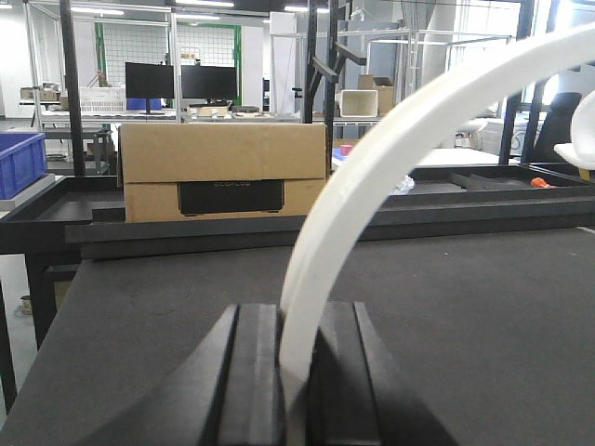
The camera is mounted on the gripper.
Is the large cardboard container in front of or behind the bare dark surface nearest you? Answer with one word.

Behind

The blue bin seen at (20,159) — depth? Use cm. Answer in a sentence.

The z-distance from the camera to the blue bin seen at (20,159) is 156.9 cm.

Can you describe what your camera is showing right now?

A dark, mostly bare work surface fills the lower part of the view, with dark gripper fingers at the bottom edge and a blurry white curved strip sweeping up to the right. Beyond the surface are a raised dark ledge, a cardboard box and a blue bin at the left. Further back, there are shelves, monitors and ceiling lights in what looks like a workshop or lab.

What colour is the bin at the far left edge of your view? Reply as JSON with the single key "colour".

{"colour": "blue"}

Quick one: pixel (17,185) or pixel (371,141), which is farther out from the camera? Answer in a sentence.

Of the two, pixel (371,141) and pixel (17,185), the farther is pixel (17,185).

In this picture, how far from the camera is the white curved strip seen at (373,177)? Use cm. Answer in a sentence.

The range from the camera to the white curved strip seen at (373,177) is 8.1 cm.

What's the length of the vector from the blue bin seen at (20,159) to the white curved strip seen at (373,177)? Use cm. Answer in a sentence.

From the blue bin seen at (20,159) to the white curved strip seen at (373,177) it is 175.3 cm.

